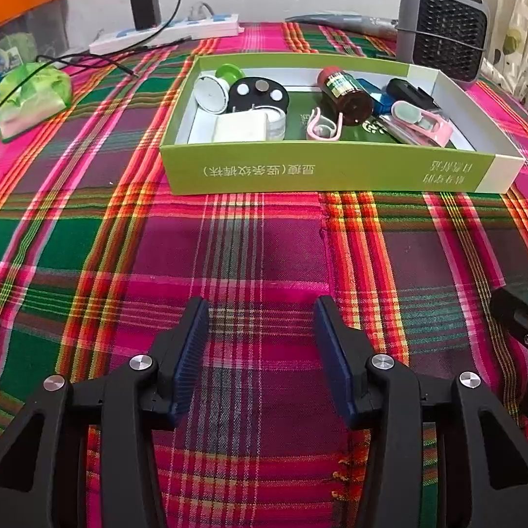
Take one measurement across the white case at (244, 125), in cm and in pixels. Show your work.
Real size ≈ 3.0 cm
Edge pixels: (214, 127), (267, 125)
Apparent size = √((267 - 214)² + (127 - 125)²) = 53 px
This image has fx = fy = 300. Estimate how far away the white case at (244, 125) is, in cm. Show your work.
Distance from the camera = focal length · real size / apparent size = 300 · 3.0 / 53 = 17.0 cm
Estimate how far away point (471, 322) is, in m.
0.116
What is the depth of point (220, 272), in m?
0.139
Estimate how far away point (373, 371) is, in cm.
7.1
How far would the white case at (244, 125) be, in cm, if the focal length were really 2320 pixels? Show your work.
Distance from the camera = focal length · real size / apparent size = 2320 · 3.0 / 53 = 131.3 cm
